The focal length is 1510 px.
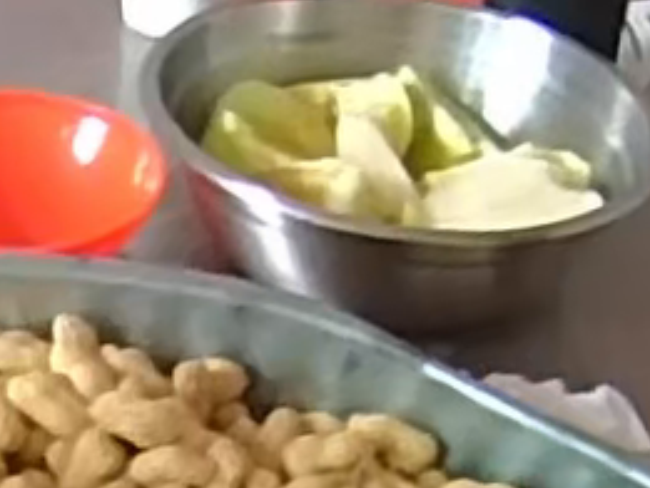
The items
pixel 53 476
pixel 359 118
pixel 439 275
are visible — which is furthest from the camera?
pixel 359 118

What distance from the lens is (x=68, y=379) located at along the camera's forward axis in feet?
1.653

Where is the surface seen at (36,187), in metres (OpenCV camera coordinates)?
(-0.126, -0.024, 0.658)

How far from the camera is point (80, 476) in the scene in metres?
0.487

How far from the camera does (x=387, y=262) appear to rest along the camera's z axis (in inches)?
24.55

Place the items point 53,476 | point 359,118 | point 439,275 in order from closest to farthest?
point 53,476
point 439,275
point 359,118

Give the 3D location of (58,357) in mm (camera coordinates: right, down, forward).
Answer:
(-90, 38, 513)

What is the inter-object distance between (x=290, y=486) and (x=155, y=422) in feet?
0.158

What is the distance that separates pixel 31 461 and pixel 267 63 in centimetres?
25.1

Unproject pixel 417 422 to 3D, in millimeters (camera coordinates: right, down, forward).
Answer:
(32, 62, 525)

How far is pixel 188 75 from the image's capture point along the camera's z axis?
67.5cm

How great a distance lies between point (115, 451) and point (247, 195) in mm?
169

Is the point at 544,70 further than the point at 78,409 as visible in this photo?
Yes

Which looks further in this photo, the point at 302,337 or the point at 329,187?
the point at 329,187

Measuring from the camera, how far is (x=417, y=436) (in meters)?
0.513

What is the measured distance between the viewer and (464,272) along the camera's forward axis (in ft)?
2.046

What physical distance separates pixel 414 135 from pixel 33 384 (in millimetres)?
277

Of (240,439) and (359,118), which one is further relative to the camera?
(359,118)

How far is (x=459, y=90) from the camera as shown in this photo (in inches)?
29.25

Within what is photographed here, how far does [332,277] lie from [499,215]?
0.082 m

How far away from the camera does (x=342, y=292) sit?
629 millimetres

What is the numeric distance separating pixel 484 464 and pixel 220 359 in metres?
0.097

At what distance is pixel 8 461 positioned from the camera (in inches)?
19.62
